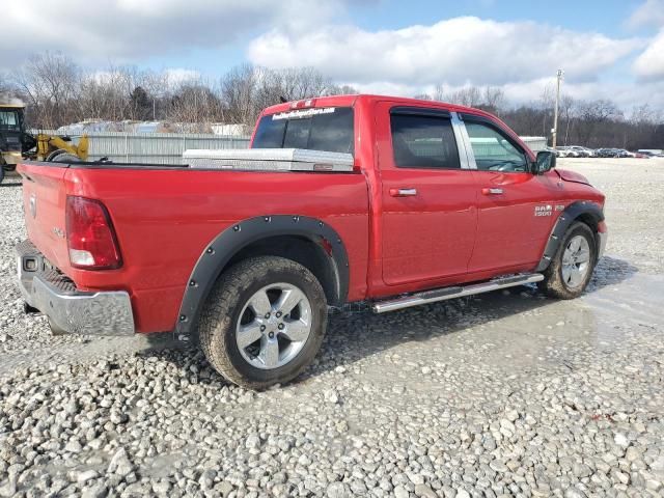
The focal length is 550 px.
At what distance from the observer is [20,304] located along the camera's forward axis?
518 cm

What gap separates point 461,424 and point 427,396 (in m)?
0.38

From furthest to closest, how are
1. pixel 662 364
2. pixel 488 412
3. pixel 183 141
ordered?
pixel 183 141 > pixel 662 364 > pixel 488 412

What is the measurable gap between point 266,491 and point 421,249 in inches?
89.6

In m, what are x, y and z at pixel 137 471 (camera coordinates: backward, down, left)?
(-2.74, 1.11, 0.97)

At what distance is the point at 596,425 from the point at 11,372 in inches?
150

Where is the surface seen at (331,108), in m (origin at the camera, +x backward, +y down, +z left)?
(-4.39, -1.12, 0.00)

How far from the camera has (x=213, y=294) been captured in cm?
339

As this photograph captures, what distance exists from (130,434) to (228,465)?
65 cm

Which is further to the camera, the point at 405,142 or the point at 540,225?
the point at 540,225

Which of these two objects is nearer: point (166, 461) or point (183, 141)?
point (166, 461)

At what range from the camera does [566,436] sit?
3.15 metres

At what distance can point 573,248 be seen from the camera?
19.1ft

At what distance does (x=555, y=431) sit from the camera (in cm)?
321

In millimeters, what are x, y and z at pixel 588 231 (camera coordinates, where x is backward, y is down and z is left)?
(-5902, -183, -2752)

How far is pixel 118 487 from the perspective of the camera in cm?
260

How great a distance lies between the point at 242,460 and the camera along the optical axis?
286 cm

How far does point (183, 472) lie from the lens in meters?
2.75

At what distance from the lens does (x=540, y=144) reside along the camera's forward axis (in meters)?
31.8

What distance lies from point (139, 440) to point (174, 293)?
82 cm

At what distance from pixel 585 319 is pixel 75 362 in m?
4.49

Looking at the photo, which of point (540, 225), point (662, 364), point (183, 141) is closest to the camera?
point (662, 364)
